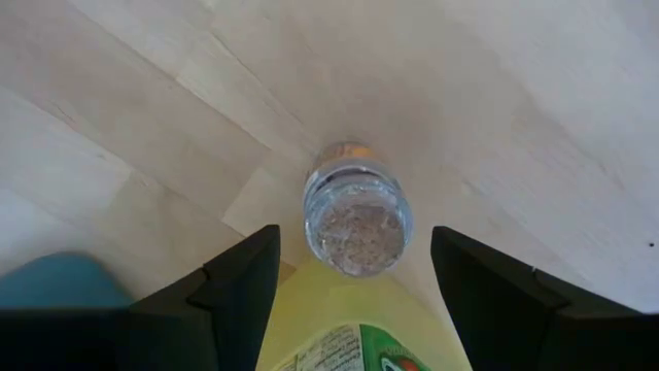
I want to know the distance between the gripper fingertips and the yellow bottle at (329, 320). No need to be exact. -> roughly 4 cm
